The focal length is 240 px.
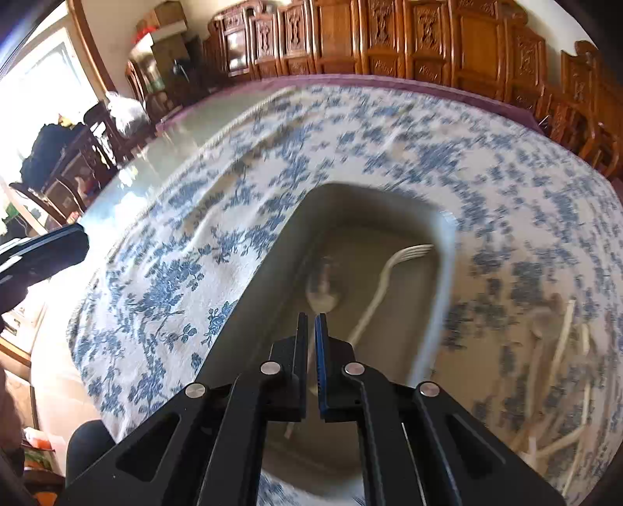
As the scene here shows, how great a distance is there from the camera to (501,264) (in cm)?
18.0

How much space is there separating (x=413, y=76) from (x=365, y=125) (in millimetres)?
878

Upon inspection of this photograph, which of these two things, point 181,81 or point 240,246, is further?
point 181,81

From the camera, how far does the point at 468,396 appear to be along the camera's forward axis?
131 mm

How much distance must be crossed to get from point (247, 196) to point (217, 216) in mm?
47

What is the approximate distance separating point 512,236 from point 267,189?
0.30m

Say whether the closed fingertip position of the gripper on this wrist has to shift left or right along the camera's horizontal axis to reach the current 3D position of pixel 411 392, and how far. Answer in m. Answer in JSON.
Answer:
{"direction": "right", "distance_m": 0.035}

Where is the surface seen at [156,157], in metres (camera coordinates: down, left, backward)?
(-0.270, 0.394, -0.483)

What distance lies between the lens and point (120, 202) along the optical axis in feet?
1.32

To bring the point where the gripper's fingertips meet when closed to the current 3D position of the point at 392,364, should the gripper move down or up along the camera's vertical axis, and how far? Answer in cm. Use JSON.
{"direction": "down", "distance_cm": 3.9}

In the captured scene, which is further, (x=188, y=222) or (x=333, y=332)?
(x=188, y=222)

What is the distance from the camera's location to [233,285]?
0.22m

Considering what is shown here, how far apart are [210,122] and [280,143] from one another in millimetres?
324

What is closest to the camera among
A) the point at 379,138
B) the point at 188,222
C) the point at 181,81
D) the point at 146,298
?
the point at 146,298

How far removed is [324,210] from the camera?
0.21 meters

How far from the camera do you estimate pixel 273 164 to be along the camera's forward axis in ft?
1.07

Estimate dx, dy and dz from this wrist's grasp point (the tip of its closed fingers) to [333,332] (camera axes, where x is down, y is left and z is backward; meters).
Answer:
(0.018, -0.017, -0.053)

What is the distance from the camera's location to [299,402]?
70 mm

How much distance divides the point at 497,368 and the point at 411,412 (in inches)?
5.57

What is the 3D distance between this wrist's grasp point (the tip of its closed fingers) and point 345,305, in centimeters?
6.9

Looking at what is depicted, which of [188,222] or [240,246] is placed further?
[188,222]

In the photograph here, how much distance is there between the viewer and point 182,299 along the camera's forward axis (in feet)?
0.74

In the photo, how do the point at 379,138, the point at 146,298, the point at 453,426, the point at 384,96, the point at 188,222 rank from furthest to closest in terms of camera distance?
the point at 384,96
the point at 379,138
the point at 188,222
the point at 146,298
the point at 453,426

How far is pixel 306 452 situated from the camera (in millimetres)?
133

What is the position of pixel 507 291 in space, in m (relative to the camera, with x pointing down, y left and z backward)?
(0.027, -0.183, -0.165)

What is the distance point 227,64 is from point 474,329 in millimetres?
1890

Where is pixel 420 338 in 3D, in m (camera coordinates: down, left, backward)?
(0.058, -0.085, -0.165)
